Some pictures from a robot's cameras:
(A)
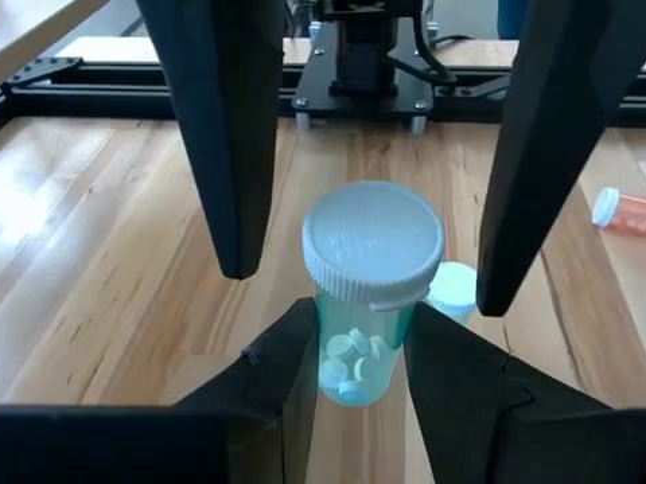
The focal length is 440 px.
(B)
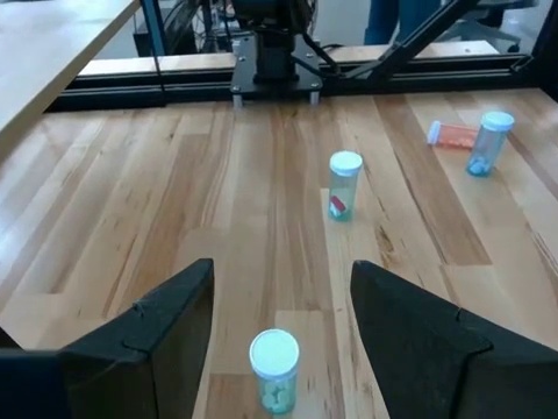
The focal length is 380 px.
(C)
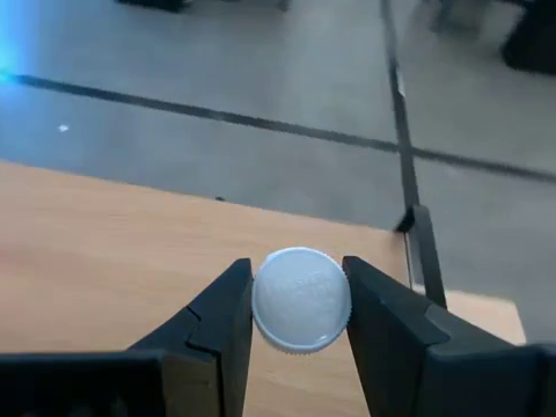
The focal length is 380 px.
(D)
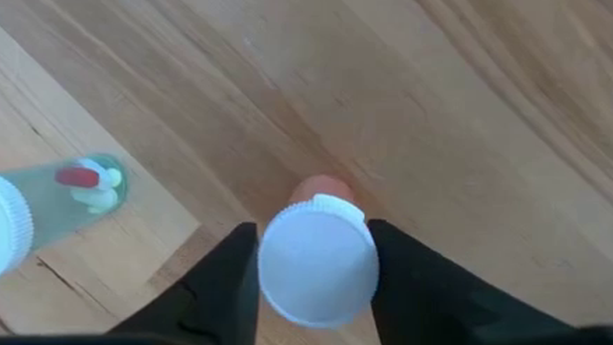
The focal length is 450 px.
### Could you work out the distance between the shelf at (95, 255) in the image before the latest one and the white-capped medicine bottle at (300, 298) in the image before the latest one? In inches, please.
About 7.1 in apart.

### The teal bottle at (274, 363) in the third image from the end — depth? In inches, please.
Estimated at 7.6 in.

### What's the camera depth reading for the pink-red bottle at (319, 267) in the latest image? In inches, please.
Around 3.7 in.

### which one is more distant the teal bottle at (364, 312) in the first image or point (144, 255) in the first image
Point (144, 255) in the first image is the more distant one.

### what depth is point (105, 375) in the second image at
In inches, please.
1.6 in or so.

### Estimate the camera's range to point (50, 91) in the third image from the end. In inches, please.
10.3 in from the camera.

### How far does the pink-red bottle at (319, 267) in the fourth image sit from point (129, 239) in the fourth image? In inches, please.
It comes to 3.8 in.

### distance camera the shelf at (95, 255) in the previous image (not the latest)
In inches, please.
The depth is 9.1 in.

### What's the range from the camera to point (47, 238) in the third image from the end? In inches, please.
That's 13.7 in.

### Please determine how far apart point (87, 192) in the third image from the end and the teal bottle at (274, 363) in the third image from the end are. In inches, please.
That's roughly 12.0 in.

